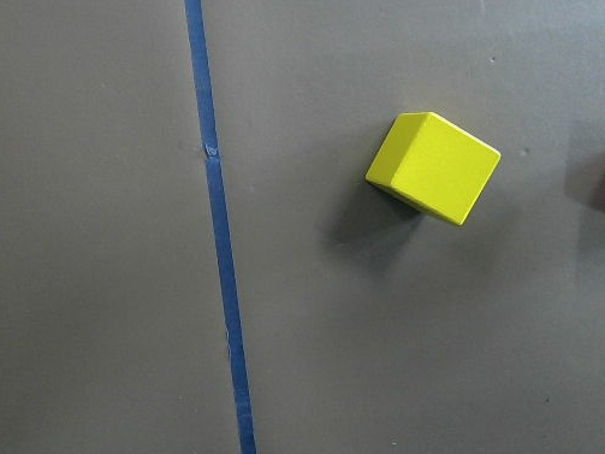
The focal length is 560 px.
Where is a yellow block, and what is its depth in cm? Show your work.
Position in the image: (431, 164)
Opposite edges: (386, 138), (480, 192)
Span in the image = √((480 - 386)² + (192 - 138)²) = 108 px
Real span ≈ 6.3 cm
Distance from the camera = focal length × real span / span in the image = 560 × 6.3 / 108 = 32.7 cm
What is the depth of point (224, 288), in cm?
36.0
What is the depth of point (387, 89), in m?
0.359
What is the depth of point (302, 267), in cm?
36.3
